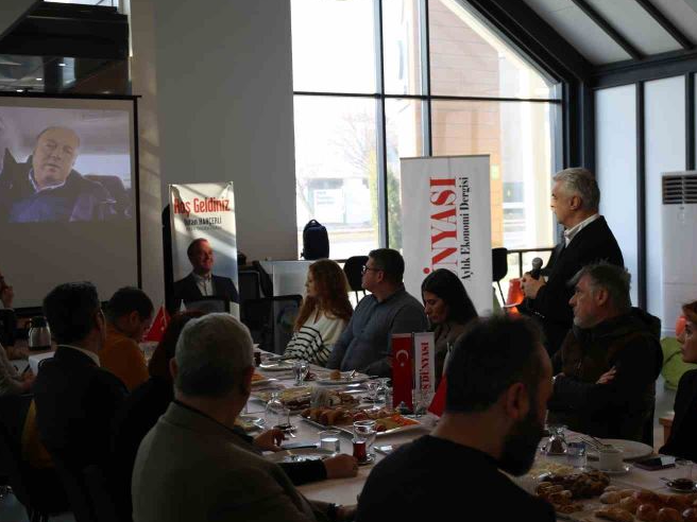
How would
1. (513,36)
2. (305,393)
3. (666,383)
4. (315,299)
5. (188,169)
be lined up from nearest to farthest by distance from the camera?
(305,393), (315,299), (666,383), (188,169), (513,36)

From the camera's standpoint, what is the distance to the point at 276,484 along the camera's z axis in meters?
2.06

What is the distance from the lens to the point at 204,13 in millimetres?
10551

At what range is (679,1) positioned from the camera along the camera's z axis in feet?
35.6

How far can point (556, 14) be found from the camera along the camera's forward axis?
39.8ft

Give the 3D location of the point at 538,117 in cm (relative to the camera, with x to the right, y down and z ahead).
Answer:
(267, -203, 1299)

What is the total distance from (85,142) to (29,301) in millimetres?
1555

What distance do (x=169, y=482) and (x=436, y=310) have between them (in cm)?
262

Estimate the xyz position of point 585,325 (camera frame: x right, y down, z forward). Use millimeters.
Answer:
(966, 261, 3754)

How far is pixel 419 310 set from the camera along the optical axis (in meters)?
5.07

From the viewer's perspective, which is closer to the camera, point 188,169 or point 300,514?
point 300,514

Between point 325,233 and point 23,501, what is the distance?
7.07 meters

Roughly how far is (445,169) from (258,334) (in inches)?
110

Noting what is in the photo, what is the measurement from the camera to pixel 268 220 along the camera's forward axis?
35.5 feet

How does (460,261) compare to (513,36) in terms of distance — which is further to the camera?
(513,36)

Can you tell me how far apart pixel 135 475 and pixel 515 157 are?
11.2m

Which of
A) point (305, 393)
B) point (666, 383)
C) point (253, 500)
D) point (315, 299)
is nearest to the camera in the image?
point (253, 500)

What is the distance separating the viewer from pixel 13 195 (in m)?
8.24

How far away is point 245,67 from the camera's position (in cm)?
1076

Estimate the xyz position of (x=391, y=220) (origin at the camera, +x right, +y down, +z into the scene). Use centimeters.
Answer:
(55, -53, 1184)

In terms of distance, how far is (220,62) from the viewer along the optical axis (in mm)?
10617

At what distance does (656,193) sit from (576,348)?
28.3 feet

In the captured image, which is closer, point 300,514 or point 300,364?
point 300,514
